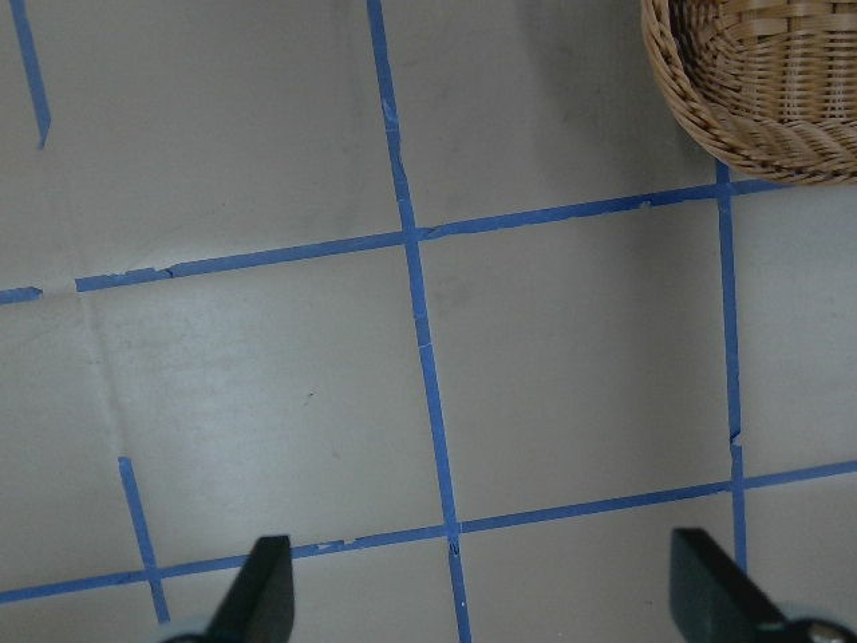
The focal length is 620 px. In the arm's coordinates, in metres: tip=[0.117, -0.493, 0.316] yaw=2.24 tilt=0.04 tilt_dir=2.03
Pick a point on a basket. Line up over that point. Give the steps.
Basket: at (754, 74)
Where the gripper would land: (433, 348)
Gap right in the picture ≈ 0.228 m
Gap up in the picture ≈ 0.190 m
Picture right, in the arm's axes = (cos(yaw), sin(yaw)) = (cos(2.24), sin(2.24)) = (-0.620, 0.784)
Picture up, in the arm's axes = (-sin(yaw), cos(yaw)) = (-0.784, -0.620)
Move = gap right × picture right + gap up × picture up = 0.228 × (-0.620, 0.784) + 0.190 × (-0.784, -0.620) = (-0.290, 0.061) m
Goal = tip + move = (0.117, -0.493) + (-0.290, 0.061) = (-0.173, -0.432) m
Distance to move = √((-0.290)² + 0.061²) = 0.296 m
Lined up to begin with (within 0.02 m)? 0.296 ≥ 0.02, so no
